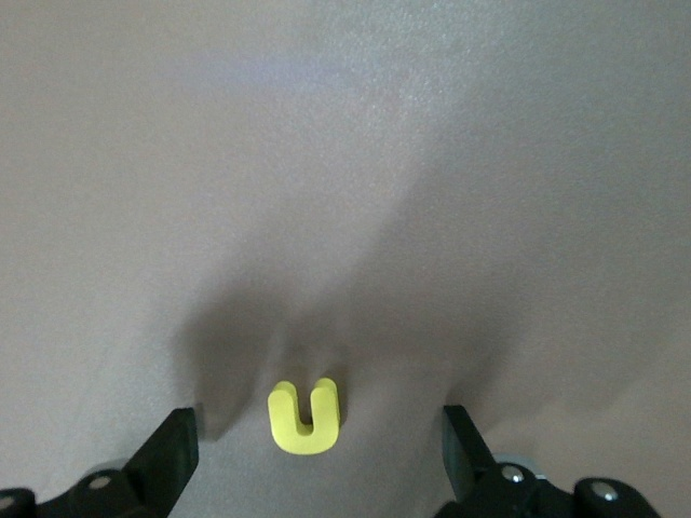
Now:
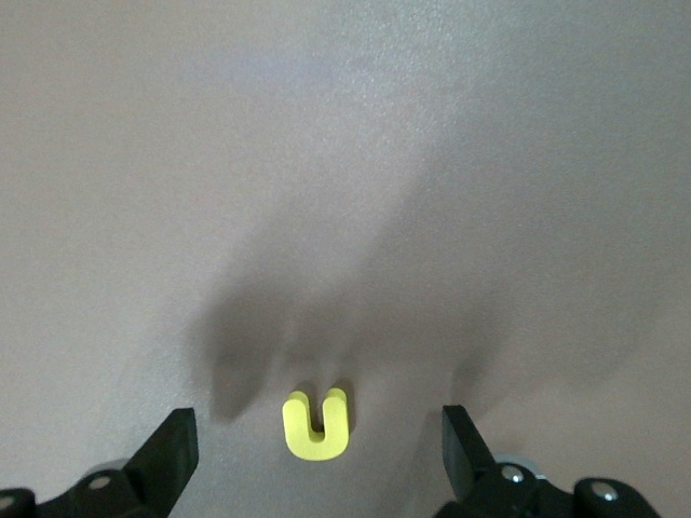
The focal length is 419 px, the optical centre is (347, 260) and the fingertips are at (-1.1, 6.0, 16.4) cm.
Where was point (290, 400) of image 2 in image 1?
[275, 391]
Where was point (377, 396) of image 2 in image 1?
[374, 396]
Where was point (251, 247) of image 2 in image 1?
[243, 248]
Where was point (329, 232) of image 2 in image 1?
[325, 234]
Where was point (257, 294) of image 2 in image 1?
[249, 294]
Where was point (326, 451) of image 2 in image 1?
[315, 445]
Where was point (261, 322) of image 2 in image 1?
[253, 323]
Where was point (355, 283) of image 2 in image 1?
[352, 285]
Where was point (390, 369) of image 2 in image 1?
[388, 371]
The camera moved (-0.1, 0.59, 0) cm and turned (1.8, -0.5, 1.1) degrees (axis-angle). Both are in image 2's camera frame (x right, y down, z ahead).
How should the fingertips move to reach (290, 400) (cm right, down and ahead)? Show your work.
Match in image 1: (275, 391)
Lens distortion: small
Corrected for the turn = (275, 391) rotated by (-1.8, 0.5, -1.1) degrees = (281, 407)
Parallax in x = 281 - 290 = -9 px, too small to triangulate
Estimated depth ~ 15.2 cm
Right of the camera = (x - centre x) * depth / focal length = (290 - 347) * 15.2 / 419 = -2.1 cm
Down from the camera = (y - centre y) * depth / focal length = (400 - 260) * 15.2 / 419 = 5.1 cm
Offset = (right, down, depth) - fingertips = (-2.1, 5.1, 15.2) - (-1.1, 6.0, 16.4) = (-1.0, -0.9, -1.2) cm
Would closing now pinch that exact spot? maybe
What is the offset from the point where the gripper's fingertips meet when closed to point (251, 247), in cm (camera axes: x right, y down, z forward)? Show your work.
Match in image 1: (243, 248)
Lens distortion: small
Corrected for the turn = (243, 248) rotated by (-1.8, 0.5, -1.1) degrees = (247, 263)
Parallax in y = 263 - 247 = 16 px
Pixels from centre = 263 - 260 = 3 px
Depth = (focal length * move down - pixels from centre * move ahead) / parallax = (419 * 0.59 - 3 * 0) / 16 = (247.21 - 0) / 16 = 247.21 / 16 = 15.5 cm
Right of the camera = (x - centre x) * depth / focal length = (251 - 347) * 15.5 / 419 = -3.6 cm
Down from the camera = (y - centre y) * depth / focal length = (247 - 260) * 15.5 / 419 = -0.5 cm
Offset = (right, down, depth) - fingertips = (-3.6, -0.5, 15.5) - (-1.1, 6.0, 16.4) = (-2.5, -6.5, -0.9) cm
Would closing now pinch that exact spot? no
